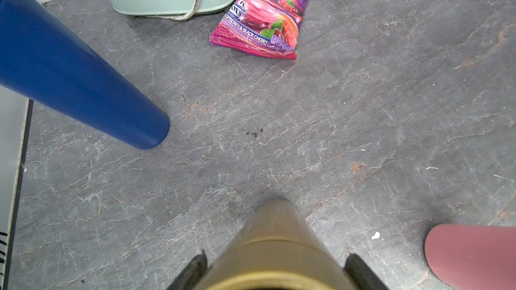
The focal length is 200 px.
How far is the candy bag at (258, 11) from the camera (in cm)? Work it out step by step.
Actual size ~ 11.3 cm
Opposite edges: (231, 6), (302, 21)
Size in the image = sqrt((302 - 231)**2 + (21 - 6)**2) = 73 px
Distance = focal length * actual size / size in the image = 200 * 11.3 / 73 = 31.0 cm
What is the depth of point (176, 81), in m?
0.33
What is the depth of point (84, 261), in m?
0.26
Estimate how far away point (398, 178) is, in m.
0.27
